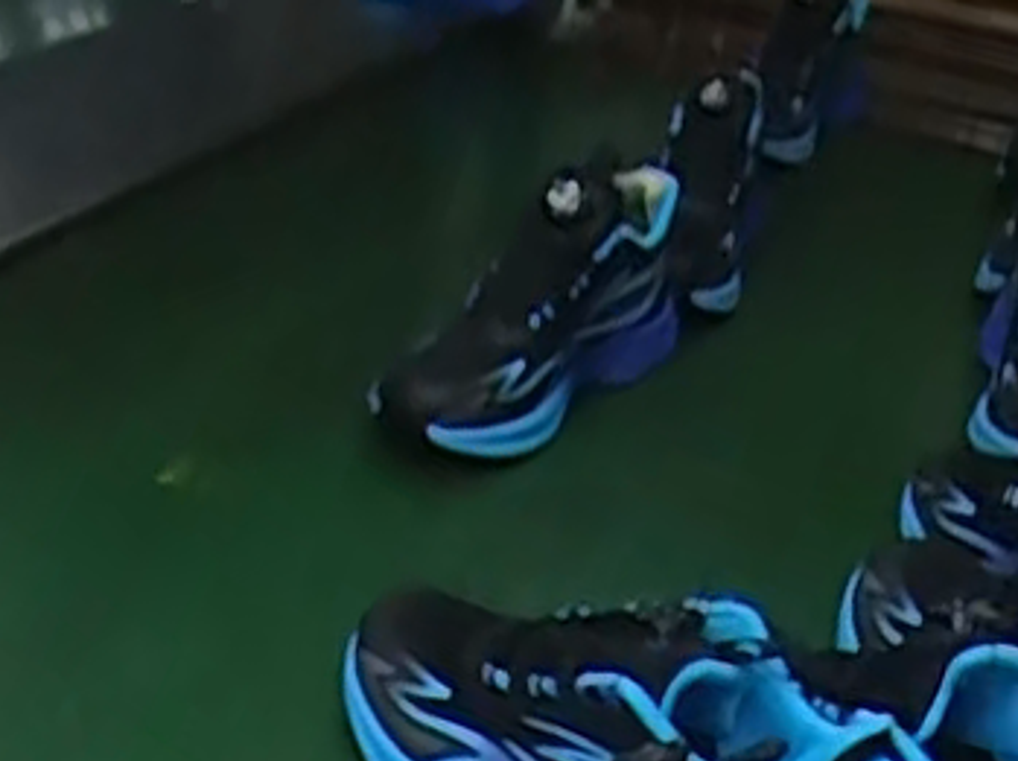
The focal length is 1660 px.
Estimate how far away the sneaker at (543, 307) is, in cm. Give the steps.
Edge pixels: (674, 175), (439, 452)
True size across the line of sight ≈ 21.3 cm
Apparent size = √((674 − 439)² + (452 − 175)²) = 363 px
Distance from the camera = focal length × true size / apparent size = 1660 × 21.3 / 363 = 97.4 cm
